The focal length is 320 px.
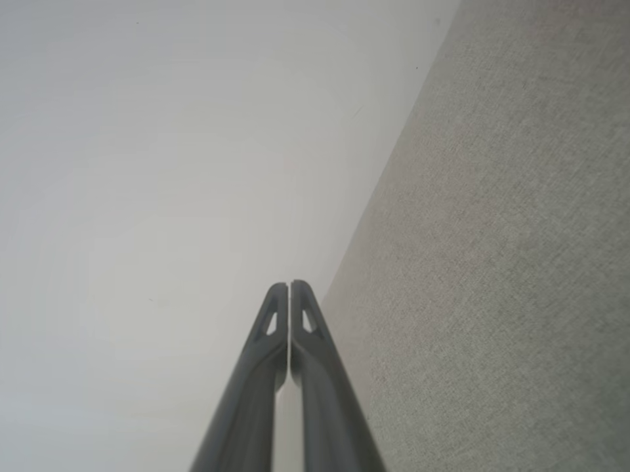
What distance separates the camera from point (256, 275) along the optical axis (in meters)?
0.665

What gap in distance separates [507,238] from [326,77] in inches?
16.78

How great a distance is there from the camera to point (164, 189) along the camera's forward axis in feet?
1.775

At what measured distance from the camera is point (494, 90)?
239 mm

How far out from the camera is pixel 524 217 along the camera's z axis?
18.8 centimetres

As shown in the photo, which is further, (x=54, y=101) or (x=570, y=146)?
(x=54, y=101)

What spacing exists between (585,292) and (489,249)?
0.061m

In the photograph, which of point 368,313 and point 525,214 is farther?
point 368,313

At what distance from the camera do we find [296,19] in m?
0.474

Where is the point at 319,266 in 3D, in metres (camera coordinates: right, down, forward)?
(0.008, 0.064, 0.691)

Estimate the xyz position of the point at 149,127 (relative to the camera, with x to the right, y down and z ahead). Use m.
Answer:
(-0.262, -0.172, 0.485)

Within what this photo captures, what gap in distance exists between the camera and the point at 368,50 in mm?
511

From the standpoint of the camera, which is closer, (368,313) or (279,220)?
(368,313)

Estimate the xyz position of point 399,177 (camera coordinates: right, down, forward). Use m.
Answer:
(0.089, -0.063, 0.353)

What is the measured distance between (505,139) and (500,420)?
0.543ft

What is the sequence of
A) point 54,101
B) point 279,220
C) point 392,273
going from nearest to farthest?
point 392,273 < point 54,101 < point 279,220

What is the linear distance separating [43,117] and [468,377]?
2.000ft

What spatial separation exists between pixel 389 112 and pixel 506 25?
0.320m

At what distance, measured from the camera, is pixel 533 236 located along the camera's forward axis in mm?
180

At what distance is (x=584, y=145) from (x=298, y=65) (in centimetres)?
43.9

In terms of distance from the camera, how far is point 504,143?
0.709 ft

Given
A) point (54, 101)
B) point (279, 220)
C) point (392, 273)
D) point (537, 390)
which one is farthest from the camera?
point (279, 220)

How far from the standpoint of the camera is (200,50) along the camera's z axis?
0.459 meters
